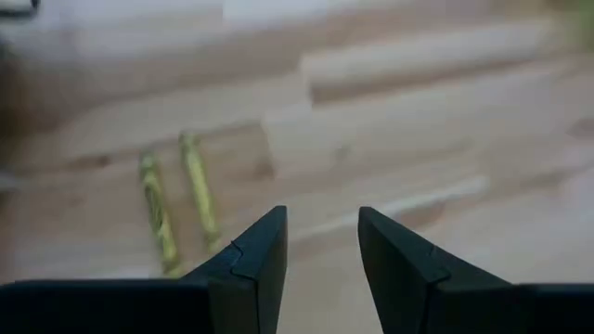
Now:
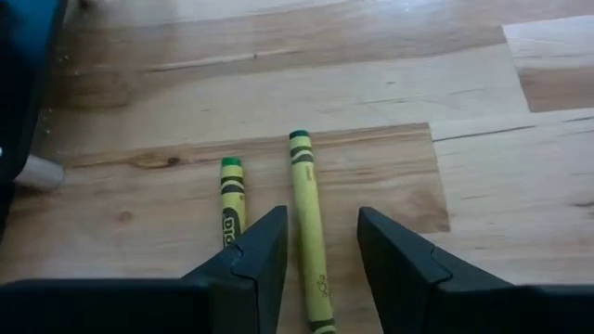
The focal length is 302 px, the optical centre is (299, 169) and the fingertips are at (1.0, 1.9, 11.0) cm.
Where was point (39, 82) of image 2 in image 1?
out of view
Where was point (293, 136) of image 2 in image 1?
[181, 136]
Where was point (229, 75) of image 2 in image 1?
[130, 100]
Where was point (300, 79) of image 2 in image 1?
[180, 98]
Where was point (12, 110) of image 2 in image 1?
out of view
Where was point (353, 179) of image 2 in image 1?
[220, 156]
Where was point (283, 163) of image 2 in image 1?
[177, 152]
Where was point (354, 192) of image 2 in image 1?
[222, 163]
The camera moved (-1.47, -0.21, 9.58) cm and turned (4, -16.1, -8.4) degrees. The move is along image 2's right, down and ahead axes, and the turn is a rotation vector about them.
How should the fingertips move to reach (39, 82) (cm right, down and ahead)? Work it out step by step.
In image 1: out of view, so can't triangulate
Estimated depth ≈ 12.2 cm
Right of the camera ≈ -10.7 cm
Down from the camera ≈ -3.6 cm
Offset = (right, down, depth) - fingertips = (-10.7, -3.6, 12.2) - (1.0, 1.9, 11.0) = (-11.7, -5.5, 1.2) cm
Between the fingers? no
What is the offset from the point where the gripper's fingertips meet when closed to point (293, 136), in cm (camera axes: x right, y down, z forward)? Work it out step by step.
In image 1: (181, 136)
Lens distortion: small, but the point shifts too little to triangulate reliably
Estimated depth ≈ 12.1 cm
Right of the camera = (x - centre x) · depth / focal length = (293 - 299) · 12.1 / 302 = -0.2 cm
Down from the camera = (y - centre y) · depth / focal length = (136 - 169) · 12.1 / 302 = -1.3 cm
Offset = (right, down, depth) - fingertips = (-0.2, -1.3, 12.1) - (1.0, 1.9, 11.0) = (-1.2, -3.2, 1.1) cm
Between the fingers? no
